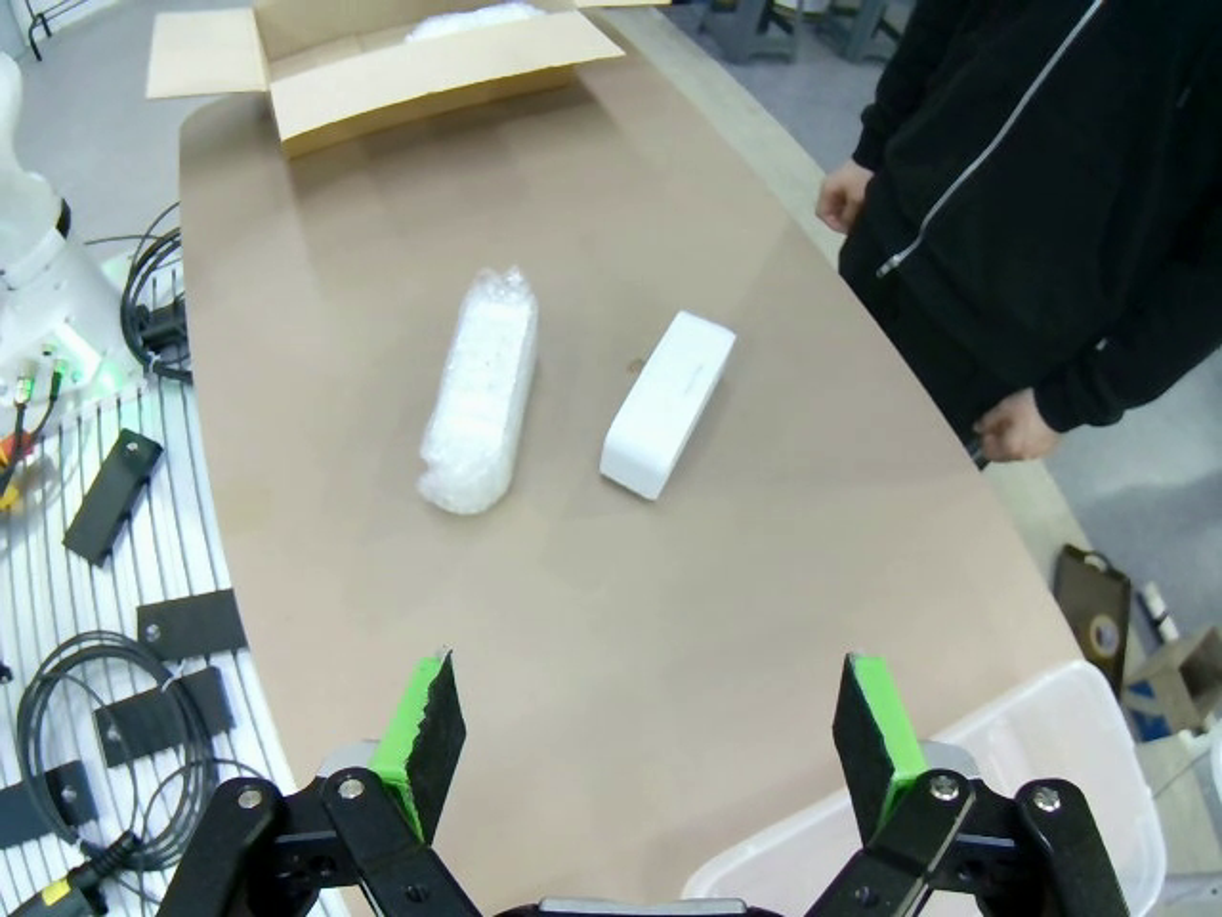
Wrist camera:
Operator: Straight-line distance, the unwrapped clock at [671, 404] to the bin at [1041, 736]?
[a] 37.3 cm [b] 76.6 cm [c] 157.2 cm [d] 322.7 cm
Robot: [a]
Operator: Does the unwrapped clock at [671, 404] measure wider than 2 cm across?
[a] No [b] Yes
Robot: [b]
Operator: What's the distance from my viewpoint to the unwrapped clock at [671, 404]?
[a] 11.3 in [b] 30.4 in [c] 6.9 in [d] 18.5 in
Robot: [d]
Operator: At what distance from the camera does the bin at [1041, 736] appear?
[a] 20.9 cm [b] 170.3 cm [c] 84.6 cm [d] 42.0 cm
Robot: [d]
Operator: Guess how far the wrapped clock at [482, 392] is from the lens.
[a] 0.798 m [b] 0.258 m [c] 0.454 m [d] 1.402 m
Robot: [c]
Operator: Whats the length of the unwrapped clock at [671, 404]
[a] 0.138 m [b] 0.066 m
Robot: [a]
